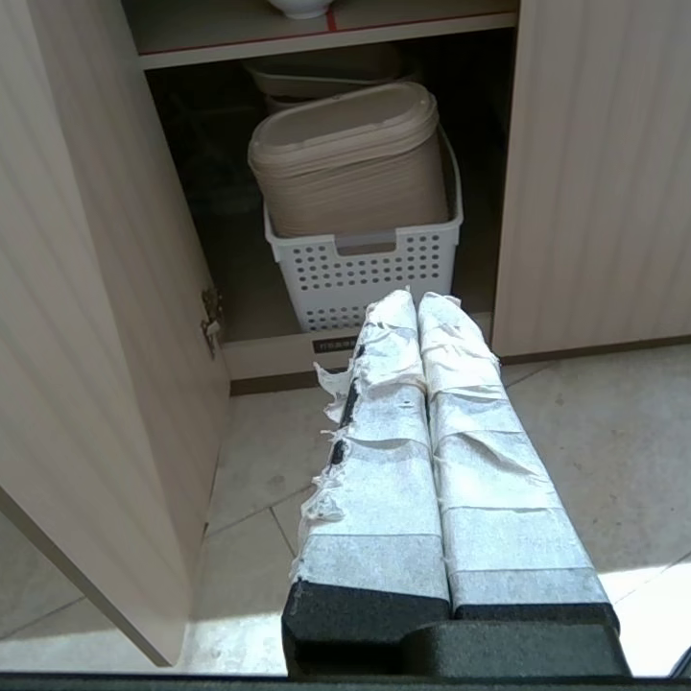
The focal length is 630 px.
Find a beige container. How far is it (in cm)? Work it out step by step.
Location: (344, 154)
Edge pixels: (256, 176), (439, 149)
Span in pixels = sqrt((439 - 256)^2 + (176 - 149)^2) = 185 px
True span: about 22.9 cm
Depth = focal length * true span / span in pixels = 630 * 22.9 / 185 = 78.0 cm
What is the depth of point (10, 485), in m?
0.42
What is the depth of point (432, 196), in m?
0.80
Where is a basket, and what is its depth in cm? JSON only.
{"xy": [339, 274], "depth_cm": 84.9}
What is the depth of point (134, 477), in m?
0.61
